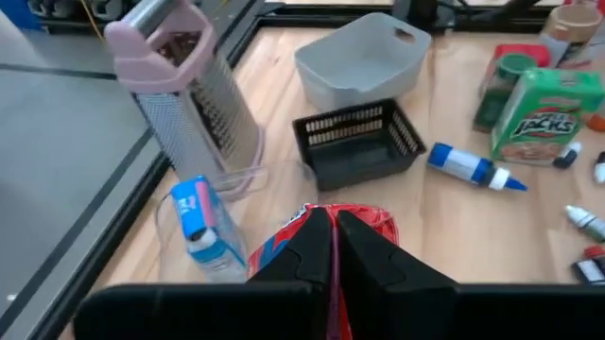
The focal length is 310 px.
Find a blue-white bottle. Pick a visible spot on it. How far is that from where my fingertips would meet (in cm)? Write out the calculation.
Where the fingertips would meet: pixel (333, 226), depth ~ 11.0 cm
Blue-white bottle: pixel (458, 163), depth ~ 39.5 cm
Forward = object depth - fingertip depth = 39.5 - 11.0 = 28.5 cm
Right of the fingertips ~ 19.0 cm
Down from the fingertips ~ -3.0 cm
Distance = sqrt(forward**2 + right**2 + down**2) = sqrt(28.5**2 + 19.0**2 + (-3.0)**2) = 34.4 cm
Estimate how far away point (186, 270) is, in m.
0.381
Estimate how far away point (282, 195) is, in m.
0.432
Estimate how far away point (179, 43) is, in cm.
36.9
